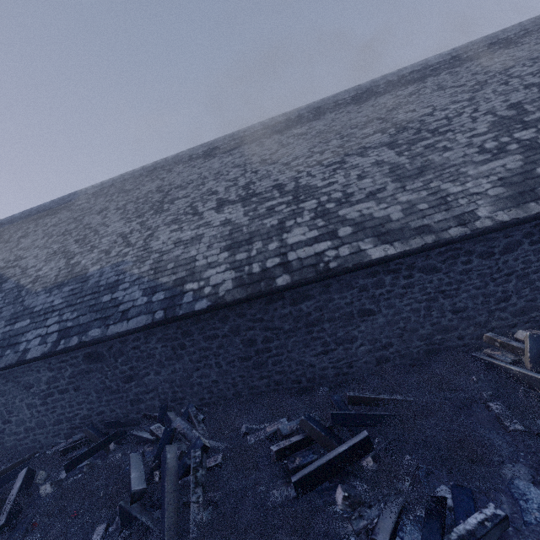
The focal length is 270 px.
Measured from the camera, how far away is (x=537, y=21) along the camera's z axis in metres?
10.3

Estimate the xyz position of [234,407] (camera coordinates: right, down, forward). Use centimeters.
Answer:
(-84, 322, 633)

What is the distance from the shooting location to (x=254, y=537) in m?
3.34

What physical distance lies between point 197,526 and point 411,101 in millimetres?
12840

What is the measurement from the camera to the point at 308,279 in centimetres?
602

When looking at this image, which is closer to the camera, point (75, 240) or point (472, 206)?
point (472, 206)

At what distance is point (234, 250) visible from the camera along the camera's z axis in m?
7.31

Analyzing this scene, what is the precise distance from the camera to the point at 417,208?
6.34 meters

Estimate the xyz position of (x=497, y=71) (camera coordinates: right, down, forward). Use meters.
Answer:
(7.70, -6.73, 9.15)

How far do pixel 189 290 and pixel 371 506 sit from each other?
5.42 meters

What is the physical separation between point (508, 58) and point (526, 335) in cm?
1028

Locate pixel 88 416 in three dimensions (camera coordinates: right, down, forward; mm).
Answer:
(-4964, 3997, 7371)

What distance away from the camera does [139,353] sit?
6.94 metres

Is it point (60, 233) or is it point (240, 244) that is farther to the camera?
point (60, 233)

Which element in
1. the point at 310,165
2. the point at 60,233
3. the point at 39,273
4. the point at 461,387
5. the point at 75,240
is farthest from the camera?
the point at 60,233

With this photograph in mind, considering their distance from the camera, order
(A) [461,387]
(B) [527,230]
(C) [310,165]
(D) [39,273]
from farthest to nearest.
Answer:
(D) [39,273] → (C) [310,165] → (B) [527,230] → (A) [461,387]

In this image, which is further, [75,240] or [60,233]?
[60,233]

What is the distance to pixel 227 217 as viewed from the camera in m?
8.35

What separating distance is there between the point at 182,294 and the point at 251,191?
4.12 metres

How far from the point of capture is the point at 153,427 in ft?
20.2

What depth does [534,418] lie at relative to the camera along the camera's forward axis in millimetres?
4062

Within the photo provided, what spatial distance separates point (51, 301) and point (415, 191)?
1088cm

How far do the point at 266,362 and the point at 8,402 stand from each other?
7500mm
